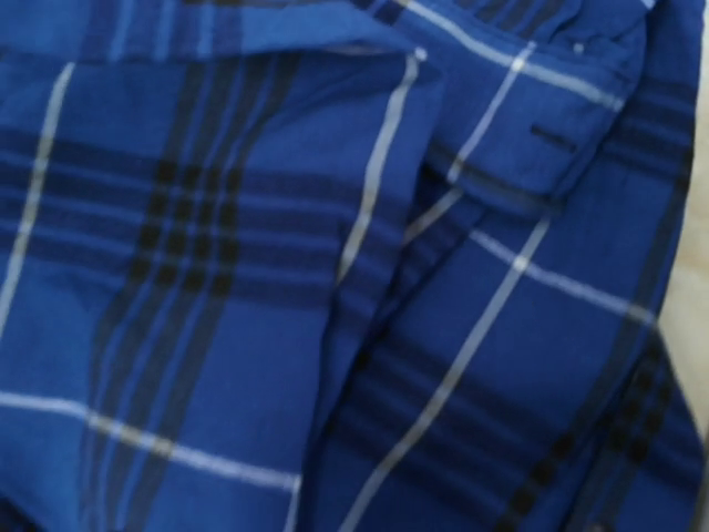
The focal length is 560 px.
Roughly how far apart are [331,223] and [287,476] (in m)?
0.064

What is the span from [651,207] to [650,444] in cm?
7.2

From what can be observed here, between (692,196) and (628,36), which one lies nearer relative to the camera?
(628,36)

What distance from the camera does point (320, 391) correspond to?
0.143 m

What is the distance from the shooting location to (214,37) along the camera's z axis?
0.156 metres

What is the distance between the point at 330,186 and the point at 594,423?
10.0cm

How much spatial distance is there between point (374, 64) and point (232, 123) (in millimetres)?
43

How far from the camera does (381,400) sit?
0.155 metres

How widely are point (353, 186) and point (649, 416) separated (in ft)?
0.360

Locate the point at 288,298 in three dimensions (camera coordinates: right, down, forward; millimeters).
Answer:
(-15, 8, 142)

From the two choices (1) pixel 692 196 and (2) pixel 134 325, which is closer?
(2) pixel 134 325

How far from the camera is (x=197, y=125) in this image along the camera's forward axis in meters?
0.158

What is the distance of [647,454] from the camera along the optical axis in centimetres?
14.9

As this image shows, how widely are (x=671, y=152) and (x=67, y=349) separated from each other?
192 millimetres

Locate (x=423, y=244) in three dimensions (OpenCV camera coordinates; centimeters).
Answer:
(2.2, -0.6, 16.6)

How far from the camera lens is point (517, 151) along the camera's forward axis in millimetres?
166

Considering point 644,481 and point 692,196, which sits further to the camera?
point 692,196

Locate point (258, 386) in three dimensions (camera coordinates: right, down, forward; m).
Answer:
(-0.022, 0.029, 0.133)

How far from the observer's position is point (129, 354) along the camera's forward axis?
0.140 m

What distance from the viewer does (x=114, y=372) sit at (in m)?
0.139

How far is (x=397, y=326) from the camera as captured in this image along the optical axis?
161mm
